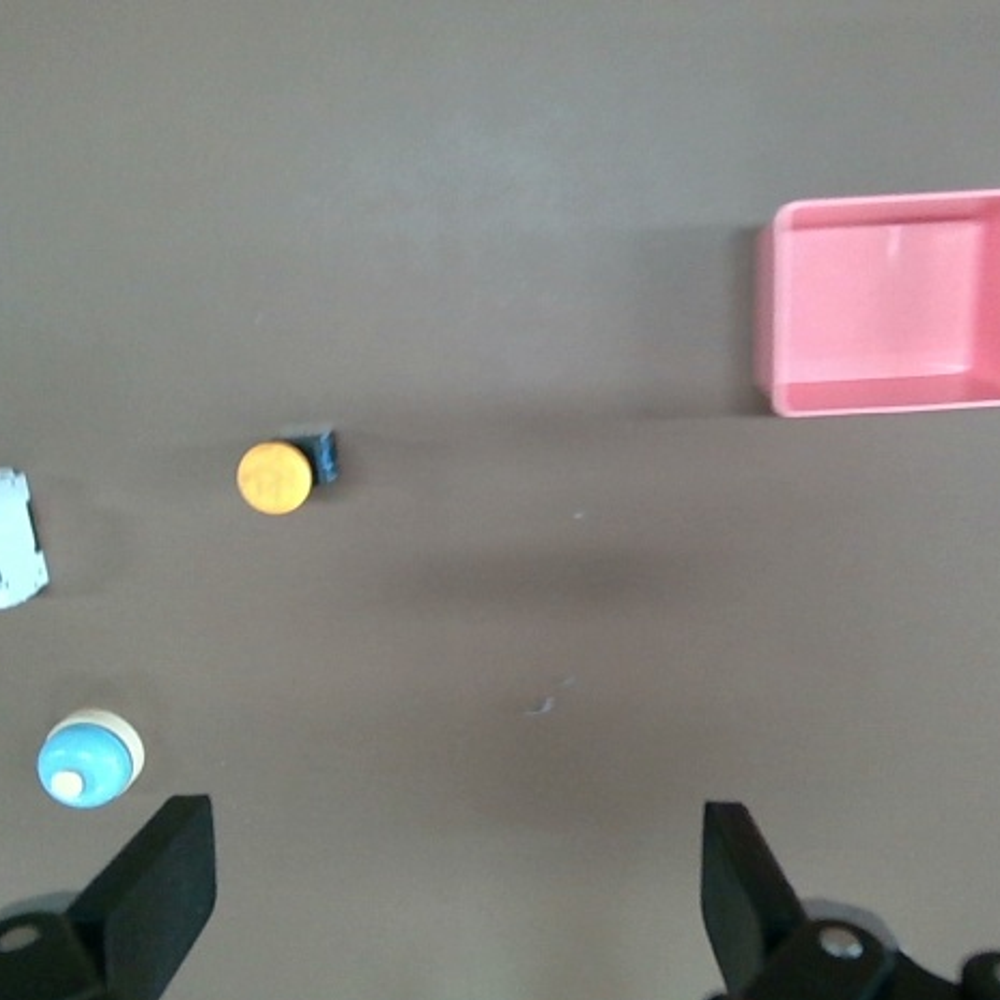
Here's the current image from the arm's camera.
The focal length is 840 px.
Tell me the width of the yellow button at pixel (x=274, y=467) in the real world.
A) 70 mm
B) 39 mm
B
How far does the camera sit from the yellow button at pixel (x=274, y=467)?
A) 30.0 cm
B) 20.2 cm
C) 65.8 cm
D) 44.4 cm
D
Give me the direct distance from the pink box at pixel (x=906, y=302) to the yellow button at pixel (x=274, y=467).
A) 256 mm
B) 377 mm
B
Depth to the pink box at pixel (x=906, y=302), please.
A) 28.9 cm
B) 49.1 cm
B
